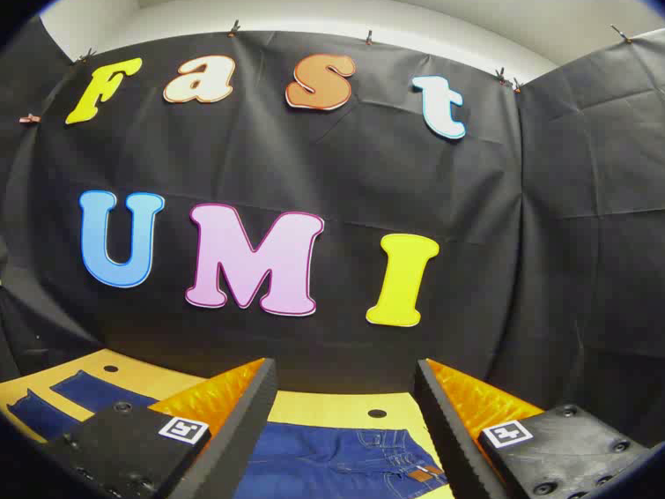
depth reading for the spot at (221, 134) = 28.3 inches
depth to the spot at (454, 282) = 30.7 inches
the spot at (319, 42) camera distance = 28.6 inches
